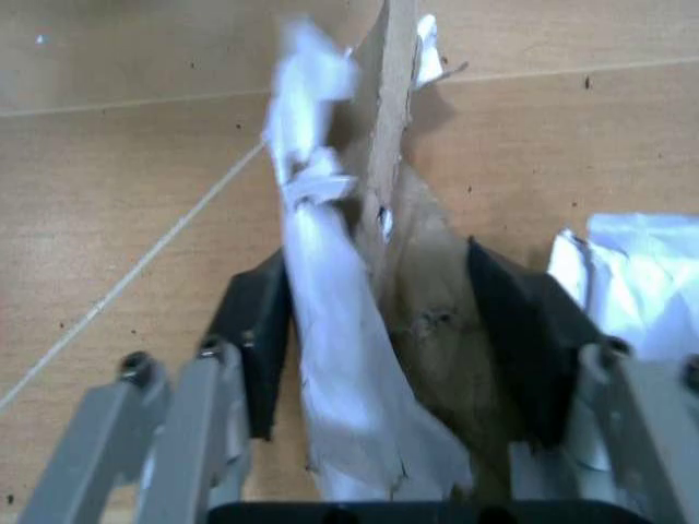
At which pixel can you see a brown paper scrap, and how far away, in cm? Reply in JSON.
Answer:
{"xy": [421, 295], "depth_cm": 11.6}

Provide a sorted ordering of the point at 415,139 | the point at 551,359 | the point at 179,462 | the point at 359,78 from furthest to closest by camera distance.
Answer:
the point at 415,139 → the point at 359,78 → the point at 551,359 → the point at 179,462

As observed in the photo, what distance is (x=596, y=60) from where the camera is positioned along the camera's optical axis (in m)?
0.173

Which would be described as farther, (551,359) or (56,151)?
(56,151)

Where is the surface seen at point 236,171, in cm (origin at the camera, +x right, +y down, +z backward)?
(-5.2, -3.4, -17.0)

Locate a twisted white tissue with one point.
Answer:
(318, 328)

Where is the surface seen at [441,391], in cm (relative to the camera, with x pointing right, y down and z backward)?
(3.0, 2.9, -10.6)

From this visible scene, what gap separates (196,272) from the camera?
0.153 metres

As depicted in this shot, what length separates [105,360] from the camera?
0.142m

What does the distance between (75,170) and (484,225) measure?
0.661ft

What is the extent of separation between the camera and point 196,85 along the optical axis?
0.641 feet

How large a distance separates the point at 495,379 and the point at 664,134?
0.427ft

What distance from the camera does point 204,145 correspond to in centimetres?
17.8

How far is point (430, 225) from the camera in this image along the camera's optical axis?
126mm

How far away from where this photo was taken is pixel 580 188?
148 mm

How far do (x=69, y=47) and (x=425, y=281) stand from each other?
24.9 centimetres

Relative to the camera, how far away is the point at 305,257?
0.102 m

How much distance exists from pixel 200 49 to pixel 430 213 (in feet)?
0.527

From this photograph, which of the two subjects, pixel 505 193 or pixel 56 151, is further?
pixel 56 151
